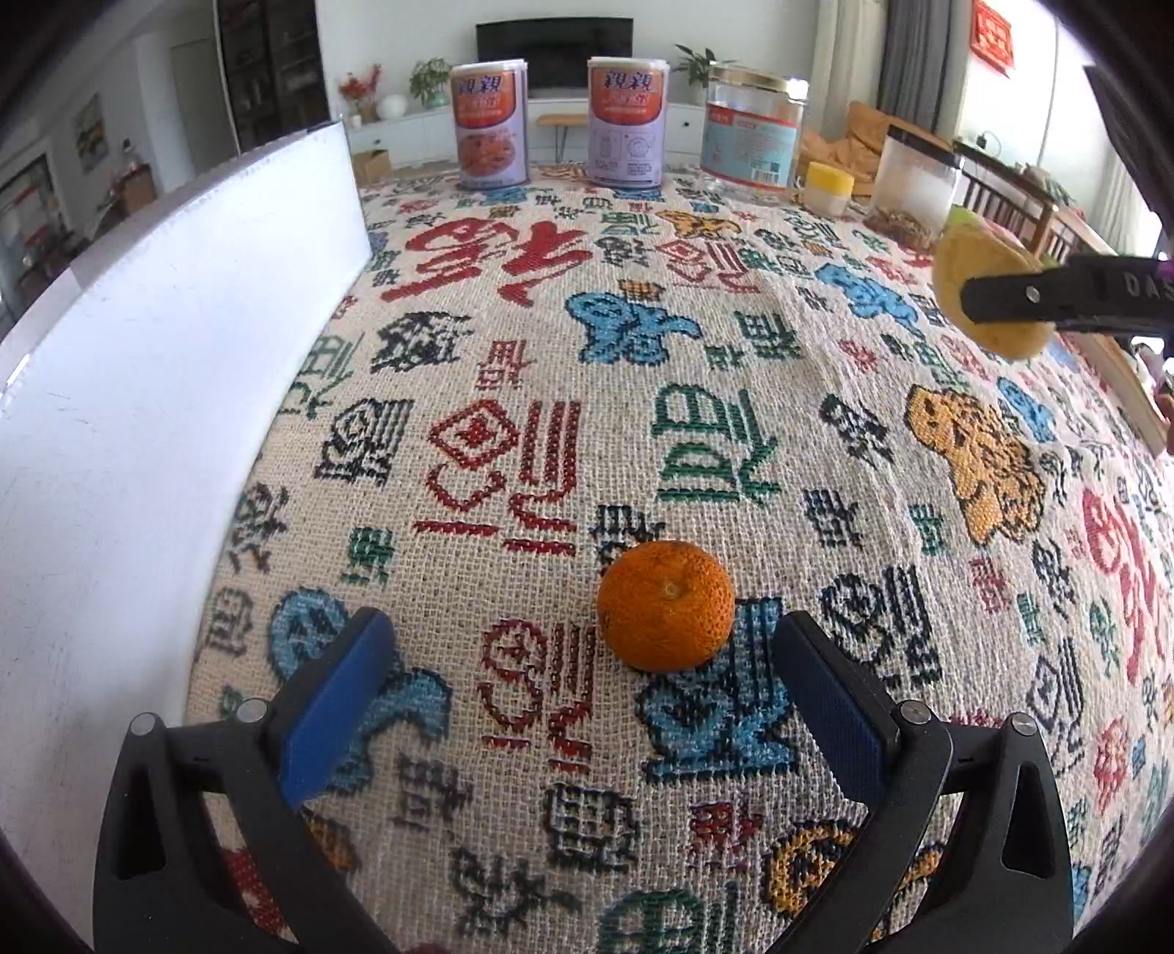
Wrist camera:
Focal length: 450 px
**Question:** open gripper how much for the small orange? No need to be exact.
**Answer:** Around 3 cm

